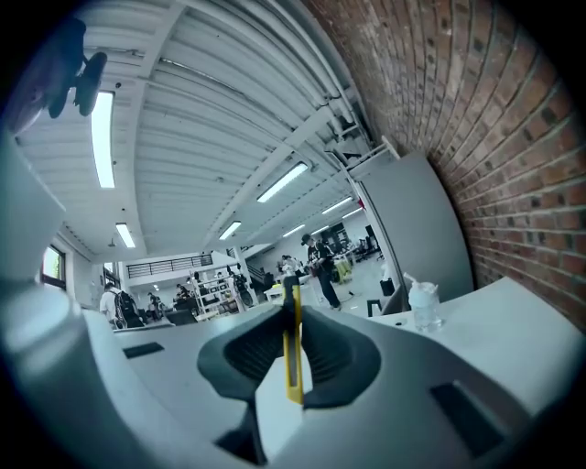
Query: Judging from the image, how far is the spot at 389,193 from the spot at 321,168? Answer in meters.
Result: 2.51 metres
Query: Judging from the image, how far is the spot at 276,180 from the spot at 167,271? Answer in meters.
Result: 4.49 metres
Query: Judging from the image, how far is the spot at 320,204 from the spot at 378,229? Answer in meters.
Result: 3.64 metres
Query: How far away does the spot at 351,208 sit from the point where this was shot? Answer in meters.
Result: 4.32 metres
